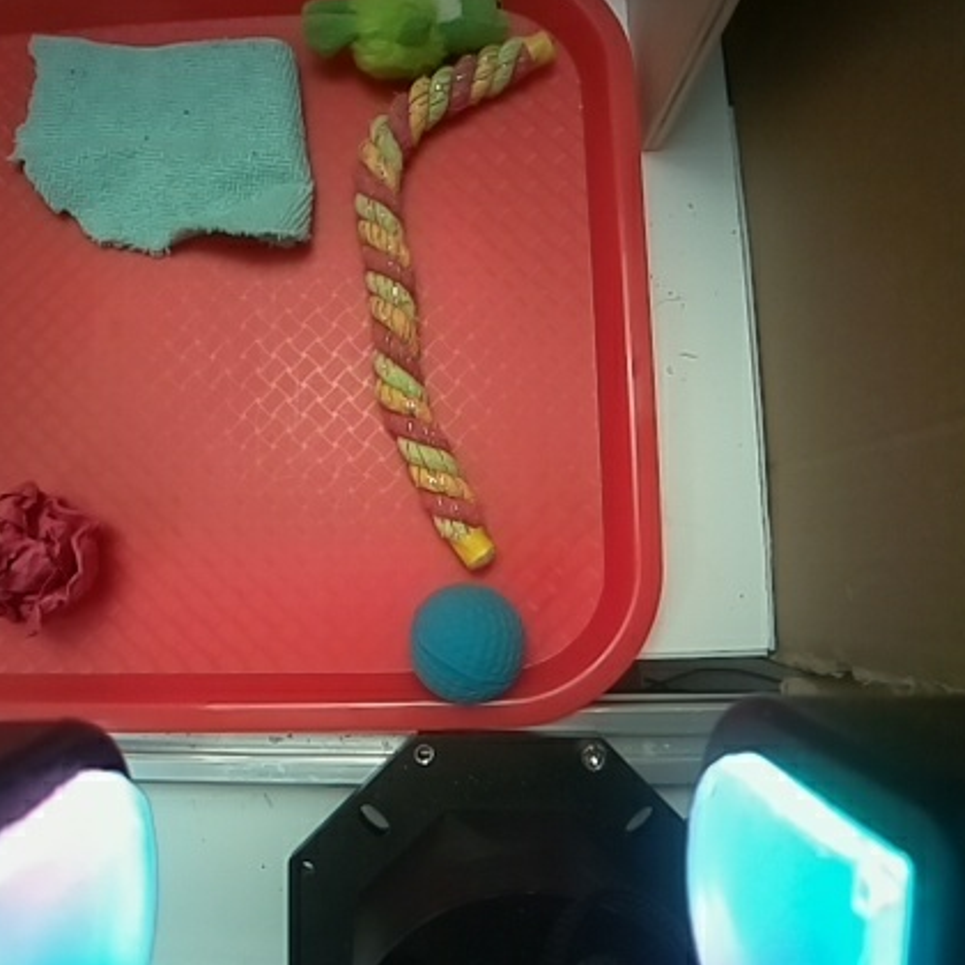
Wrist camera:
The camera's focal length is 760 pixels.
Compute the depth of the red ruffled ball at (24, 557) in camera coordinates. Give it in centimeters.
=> approximately 26.3 cm
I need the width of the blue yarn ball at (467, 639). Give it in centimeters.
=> approximately 3.8 cm
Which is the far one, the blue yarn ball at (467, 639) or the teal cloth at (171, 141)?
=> the teal cloth
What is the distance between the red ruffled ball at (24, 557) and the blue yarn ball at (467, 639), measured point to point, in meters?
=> approximately 0.157 m
